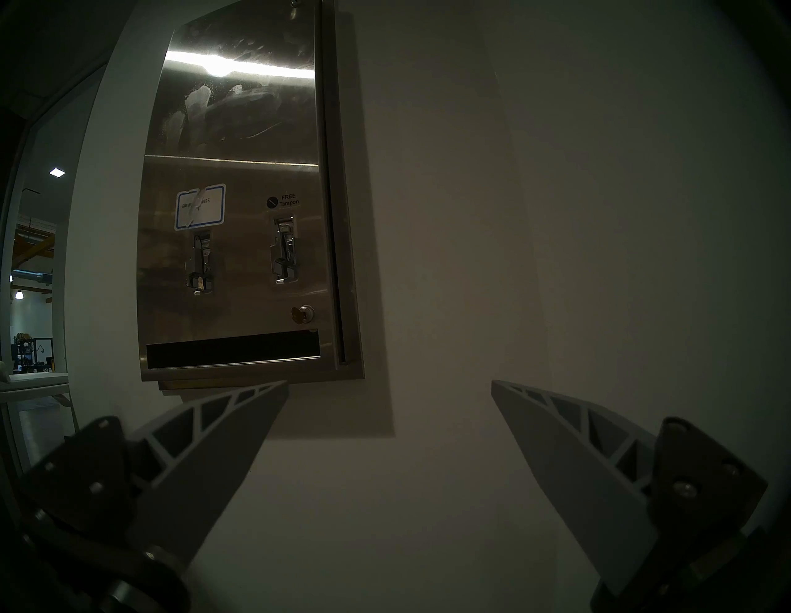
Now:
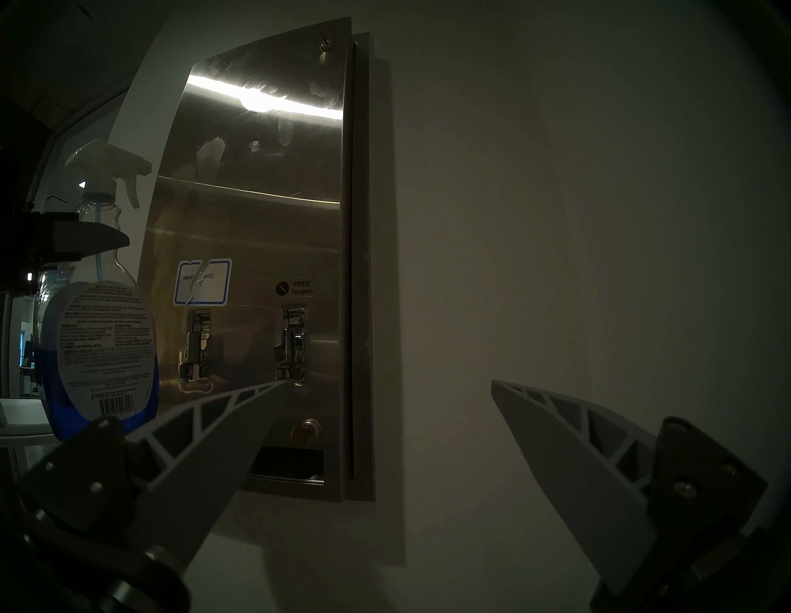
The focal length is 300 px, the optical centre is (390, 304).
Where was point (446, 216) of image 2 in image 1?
[408, 139]
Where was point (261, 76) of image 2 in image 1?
[239, 31]
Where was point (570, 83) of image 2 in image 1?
[512, 26]
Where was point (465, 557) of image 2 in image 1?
[443, 421]
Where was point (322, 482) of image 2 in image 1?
[319, 357]
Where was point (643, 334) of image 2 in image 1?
[578, 226]
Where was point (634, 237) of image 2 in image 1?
[568, 149]
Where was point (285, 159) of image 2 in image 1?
[266, 98]
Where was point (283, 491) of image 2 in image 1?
[286, 370]
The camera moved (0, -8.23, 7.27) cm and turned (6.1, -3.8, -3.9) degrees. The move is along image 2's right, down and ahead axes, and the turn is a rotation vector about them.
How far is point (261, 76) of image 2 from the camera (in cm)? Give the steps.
Match in image 1: (239, 31)
Lens distortion: too large to triangulate
Depth ~ 40.4 cm
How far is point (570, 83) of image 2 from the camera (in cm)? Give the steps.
Match in image 1: (512, 26)
Lens distortion: too large to triangulate
Depth ~ 38.3 cm
